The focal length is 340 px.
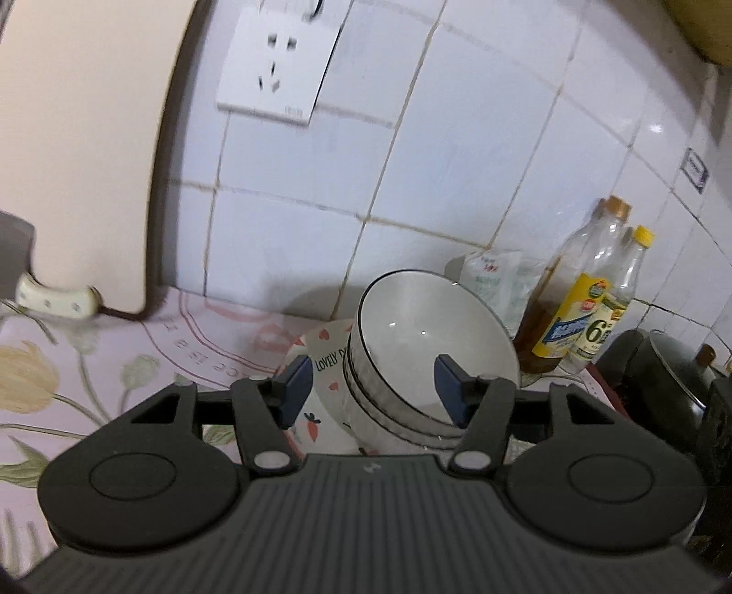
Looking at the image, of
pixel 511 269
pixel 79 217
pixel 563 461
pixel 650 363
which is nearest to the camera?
pixel 563 461

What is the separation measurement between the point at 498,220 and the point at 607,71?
0.811 ft

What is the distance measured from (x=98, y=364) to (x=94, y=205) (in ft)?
0.462

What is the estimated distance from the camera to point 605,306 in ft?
1.334

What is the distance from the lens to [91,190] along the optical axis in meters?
0.223

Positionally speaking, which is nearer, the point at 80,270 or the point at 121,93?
the point at 121,93

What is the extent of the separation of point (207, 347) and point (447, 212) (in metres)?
0.277

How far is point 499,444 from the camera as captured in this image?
0.205ft

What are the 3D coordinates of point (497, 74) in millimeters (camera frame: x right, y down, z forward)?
(127, -206, 276)

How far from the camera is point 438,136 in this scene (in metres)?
0.306

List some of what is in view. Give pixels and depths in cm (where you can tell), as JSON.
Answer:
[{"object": "plate", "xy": [325, 361], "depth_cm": 29.2}, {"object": "dark pot", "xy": [664, 366]}]

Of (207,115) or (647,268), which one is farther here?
(647,268)

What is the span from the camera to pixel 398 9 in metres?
0.233

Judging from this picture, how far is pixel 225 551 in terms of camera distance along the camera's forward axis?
0.036 meters

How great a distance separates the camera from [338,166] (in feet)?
1.011

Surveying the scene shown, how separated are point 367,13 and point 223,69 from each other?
0.443 feet

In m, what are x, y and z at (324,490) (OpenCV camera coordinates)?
(-0.008, 0.036, 0.052)

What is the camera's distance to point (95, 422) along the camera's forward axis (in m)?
0.177
